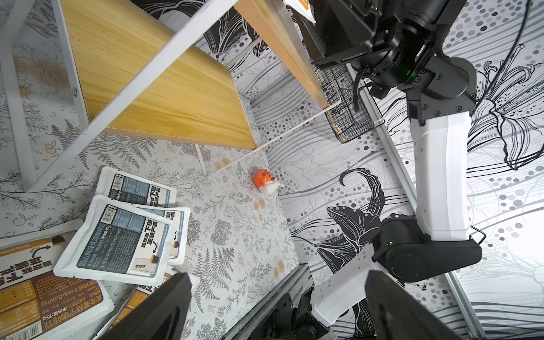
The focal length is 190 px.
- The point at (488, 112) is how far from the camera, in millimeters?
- 584 mm
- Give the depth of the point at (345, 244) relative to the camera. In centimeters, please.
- 74.5 cm
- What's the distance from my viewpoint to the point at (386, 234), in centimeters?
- 35.8 cm
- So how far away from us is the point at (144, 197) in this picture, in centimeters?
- 33.9 cm
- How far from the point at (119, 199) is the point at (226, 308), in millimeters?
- 291 mm
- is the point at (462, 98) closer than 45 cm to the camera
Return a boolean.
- True
